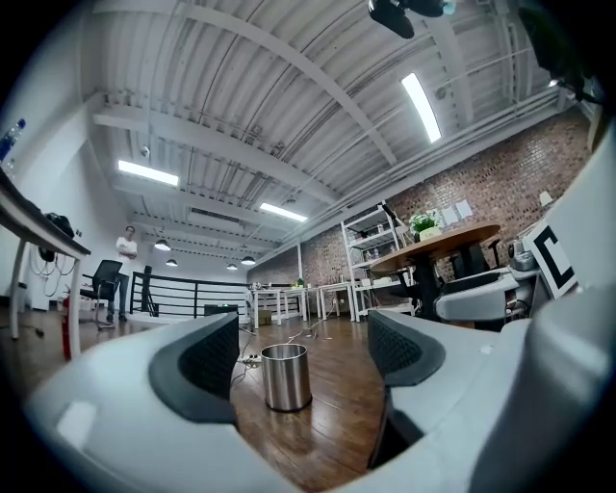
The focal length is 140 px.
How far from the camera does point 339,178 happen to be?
3131mm

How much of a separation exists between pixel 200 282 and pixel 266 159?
2.940 m

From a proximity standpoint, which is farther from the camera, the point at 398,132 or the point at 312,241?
the point at 312,241

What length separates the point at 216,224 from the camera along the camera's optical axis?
12.203ft

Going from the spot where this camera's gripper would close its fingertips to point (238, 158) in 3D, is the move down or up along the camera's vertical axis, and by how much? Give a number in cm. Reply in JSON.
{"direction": "up", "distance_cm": 139.7}

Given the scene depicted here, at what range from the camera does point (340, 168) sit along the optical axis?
2.851m

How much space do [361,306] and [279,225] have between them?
321.2cm

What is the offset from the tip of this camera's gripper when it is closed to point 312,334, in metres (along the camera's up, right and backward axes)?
(-1.249, 0.063, -1.746)

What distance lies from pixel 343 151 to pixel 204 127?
2.233 m

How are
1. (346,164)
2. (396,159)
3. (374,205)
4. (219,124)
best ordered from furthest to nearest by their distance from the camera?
(374,205) → (346,164) → (396,159) → (219,124)

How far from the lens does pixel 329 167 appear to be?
2.803m

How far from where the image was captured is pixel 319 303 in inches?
138.17

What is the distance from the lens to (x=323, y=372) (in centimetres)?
82.6

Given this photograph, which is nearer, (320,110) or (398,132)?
(320,110)

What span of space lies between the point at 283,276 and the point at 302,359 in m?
5.040

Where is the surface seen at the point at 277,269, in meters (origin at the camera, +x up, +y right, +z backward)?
(-1.091, -1.222, -5.868)

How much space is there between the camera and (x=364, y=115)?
1563 mm

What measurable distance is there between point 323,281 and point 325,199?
218.6 cm

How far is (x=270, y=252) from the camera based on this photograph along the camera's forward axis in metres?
5.909

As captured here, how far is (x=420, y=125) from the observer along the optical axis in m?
1.757

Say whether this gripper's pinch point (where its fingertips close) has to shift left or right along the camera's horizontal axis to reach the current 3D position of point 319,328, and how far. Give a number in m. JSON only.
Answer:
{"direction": "right", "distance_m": 0.188}

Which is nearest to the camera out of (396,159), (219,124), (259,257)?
(219,124)

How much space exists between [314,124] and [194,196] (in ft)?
10.147

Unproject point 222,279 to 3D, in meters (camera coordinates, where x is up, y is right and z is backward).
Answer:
(-1.481, -3.372, -5.243)

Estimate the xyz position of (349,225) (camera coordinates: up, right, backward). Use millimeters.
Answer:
(347, 870, -2896)

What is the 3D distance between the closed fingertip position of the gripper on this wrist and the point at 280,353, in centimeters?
81.5

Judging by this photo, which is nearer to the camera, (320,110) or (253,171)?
(320,110)
